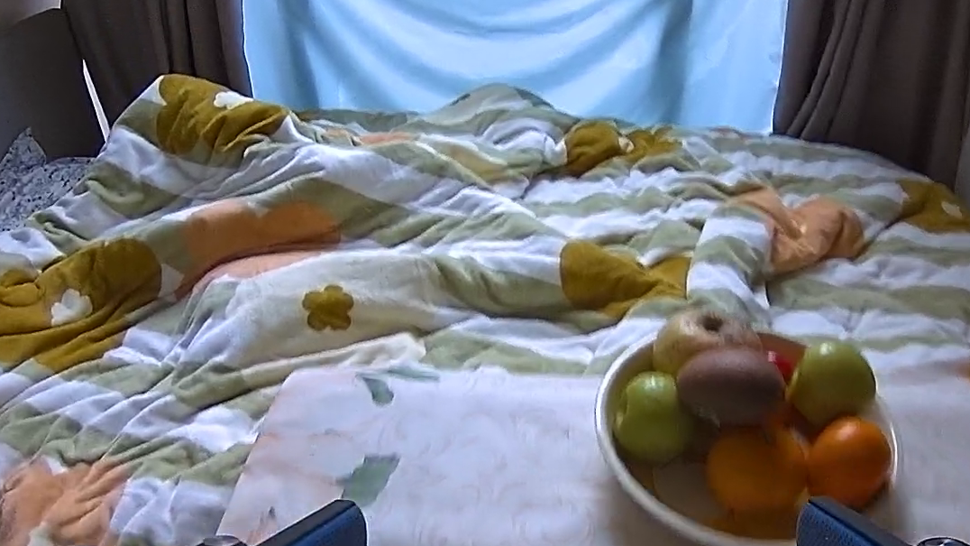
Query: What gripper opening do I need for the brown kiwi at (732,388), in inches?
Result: 2.4
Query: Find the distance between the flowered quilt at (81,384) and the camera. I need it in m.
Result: 0.691
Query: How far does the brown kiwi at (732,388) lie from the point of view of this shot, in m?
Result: 0.360
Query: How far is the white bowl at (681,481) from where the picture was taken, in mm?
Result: 404
